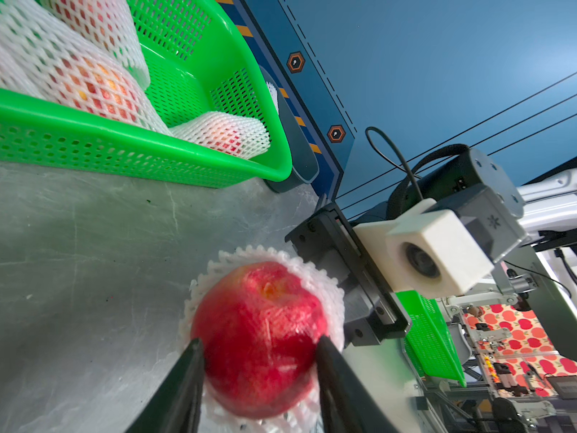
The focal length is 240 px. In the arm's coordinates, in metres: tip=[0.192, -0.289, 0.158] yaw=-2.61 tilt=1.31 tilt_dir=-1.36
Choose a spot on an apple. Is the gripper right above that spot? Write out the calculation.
Apple: pixel (257, 337)
Where the gripper would land: (262, 349)
Offset right in the image: about -0.013 m
Offset up in the image: about 0.000 m
Image right, in the arm's axes = (cos(yaw), sin(yaw)) = (cos(-2.61), sin(-2.61)) = (-0.862, -0.507)
Image up, in the arm's axes = (-sin(yaw), cos(yaw)) = (0.507, -0.862)
Move = offset right * image right + offset up * image up = -0.013 * (-0.862, -0.507) + 0.000 * (0.507, -0.862) = (0.011, 0.007) m
Goal = tip + move = (0.192, -0.289) + (0.011, 0.007) = (0.203, -0.282) m
Length of the move = sqrt(0.011^2 + 0.007^2) = 0.013 m
Lined up (within 0.02 m)? 0.013 < 0.02, so yes
